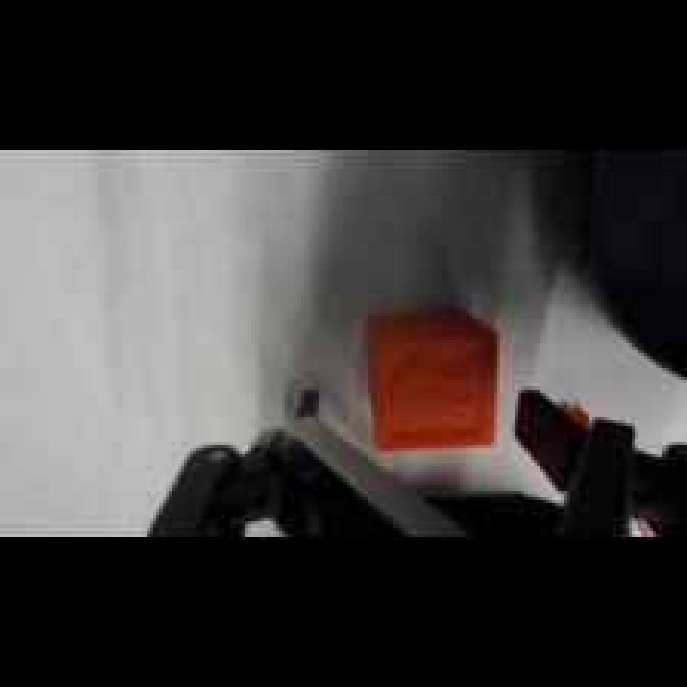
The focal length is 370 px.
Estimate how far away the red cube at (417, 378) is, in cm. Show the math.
True span ≈ 5.6 cm
Endpoints: (369, 378), (495, 378)
Apparent span = 495 - 369 = 126 px
Depth = focal length · true span / apparent span = 370 · 5.6 / 126 = 16.4 cm
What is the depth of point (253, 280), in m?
0.203
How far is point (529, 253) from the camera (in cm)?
19.6
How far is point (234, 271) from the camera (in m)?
0.202
